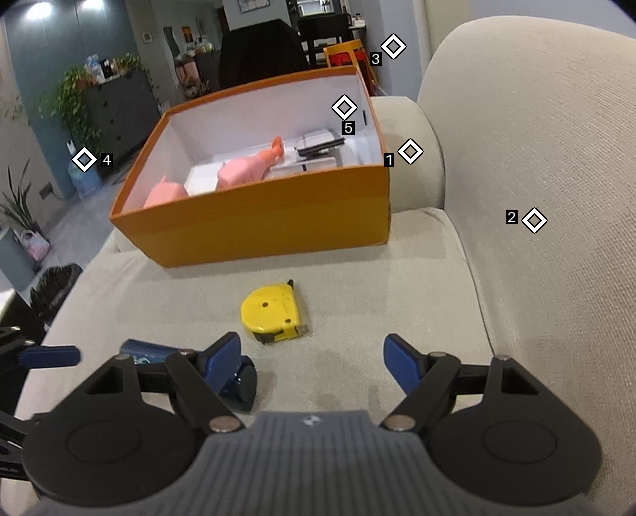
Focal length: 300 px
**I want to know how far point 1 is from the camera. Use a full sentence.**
Point 1 is at a depth of 15.6 inches.

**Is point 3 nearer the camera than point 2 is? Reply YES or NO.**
NO

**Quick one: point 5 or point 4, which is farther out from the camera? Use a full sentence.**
Seen from the camera, of point 4 and point 5 the further one is point 4.

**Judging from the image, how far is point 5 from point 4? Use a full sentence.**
The distance separating point 5 and point 4 is roughly 109.4 inches.

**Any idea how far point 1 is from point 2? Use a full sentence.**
The distance from point 1 to point 2 is 9.7 inches.

